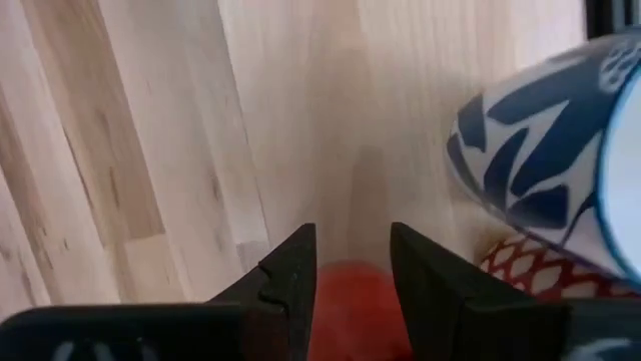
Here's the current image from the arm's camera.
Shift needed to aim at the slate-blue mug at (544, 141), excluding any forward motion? 5 centimetres to the right, 3 centimetres up.
